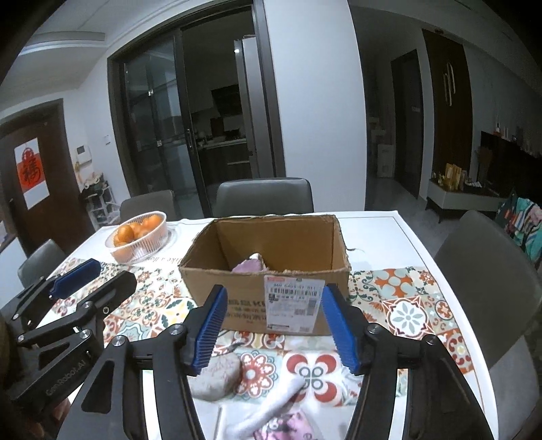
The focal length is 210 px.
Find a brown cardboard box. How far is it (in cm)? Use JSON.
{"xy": [305, 246], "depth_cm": 38.7}
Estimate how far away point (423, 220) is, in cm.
188.8
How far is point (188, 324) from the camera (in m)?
0.09
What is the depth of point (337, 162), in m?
1.35
